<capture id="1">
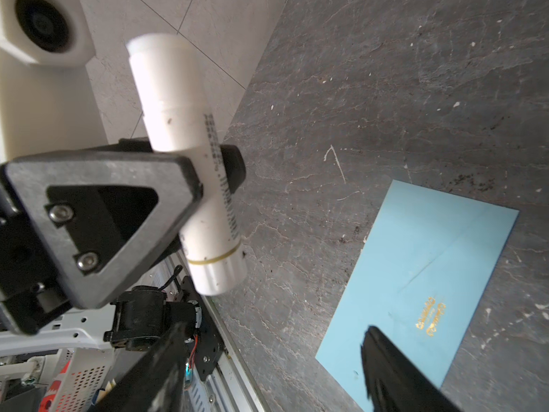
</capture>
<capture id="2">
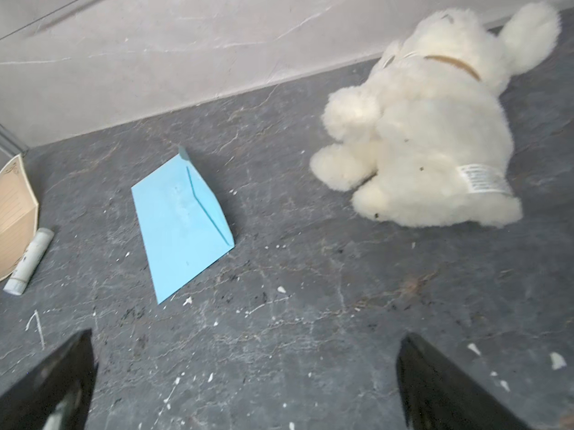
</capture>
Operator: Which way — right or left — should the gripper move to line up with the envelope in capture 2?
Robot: left
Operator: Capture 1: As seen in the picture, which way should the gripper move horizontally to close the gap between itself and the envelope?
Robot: right
